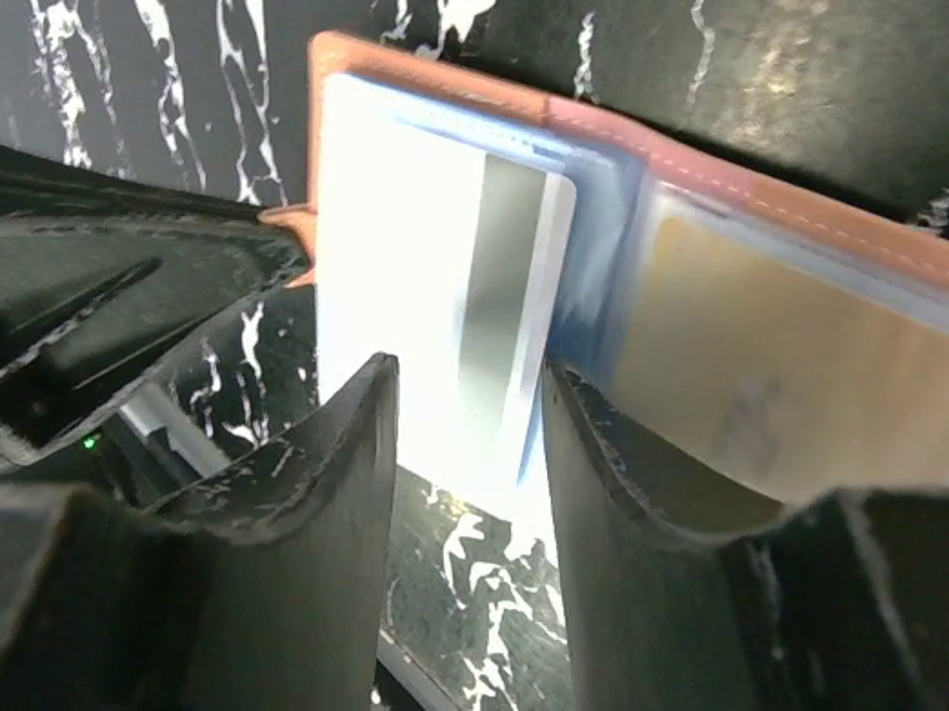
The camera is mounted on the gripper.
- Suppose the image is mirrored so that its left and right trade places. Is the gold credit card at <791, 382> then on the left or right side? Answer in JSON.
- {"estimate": "left"}
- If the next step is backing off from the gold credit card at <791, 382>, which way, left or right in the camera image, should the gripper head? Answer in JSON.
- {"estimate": "left"}
